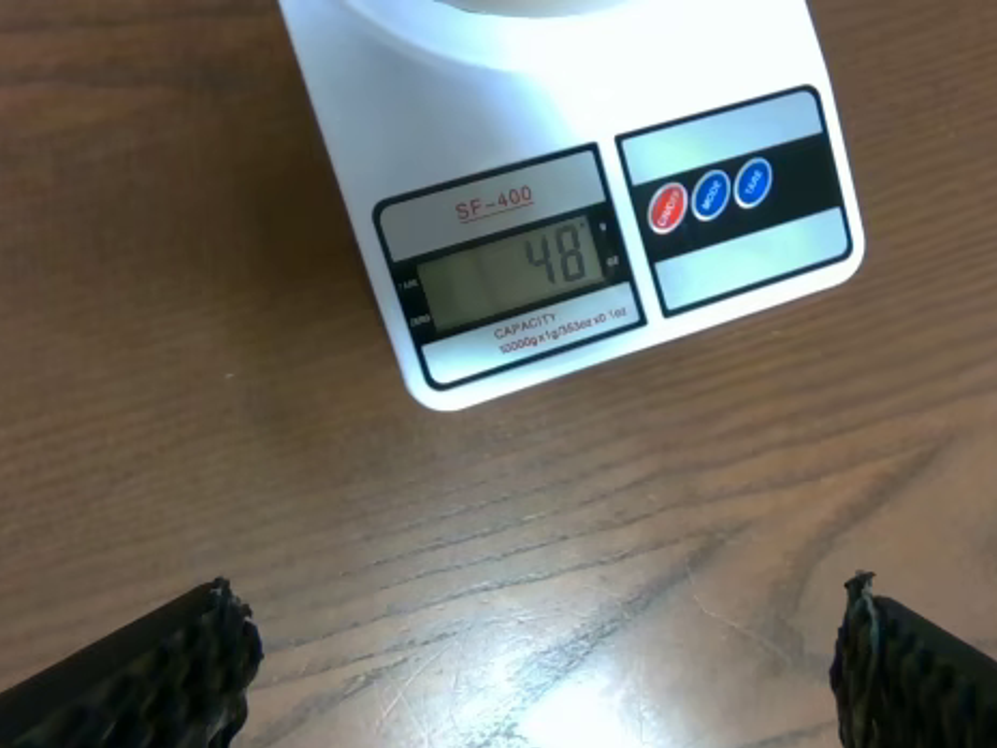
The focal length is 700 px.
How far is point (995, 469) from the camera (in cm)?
24.6
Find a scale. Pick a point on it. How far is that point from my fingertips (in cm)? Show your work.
Where the fingertips would meet: at (544, 635), depth ≈ 9.5 cm
Scale: at (591, 153), depth ≈ 20.3 cm
Forward = object depth − fingertip depth = 20.3 − 9.5 = 10.8 cm
Right of the fingertips ≈ 1.3 cm
Down from the fingertips ≈ -10.2 cm
Distance = √(forward² + right² + down²) = √(10.8² + 1.3² + (-10.2)²) = 14.9 cm
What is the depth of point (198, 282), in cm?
20.3
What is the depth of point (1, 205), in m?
0.195
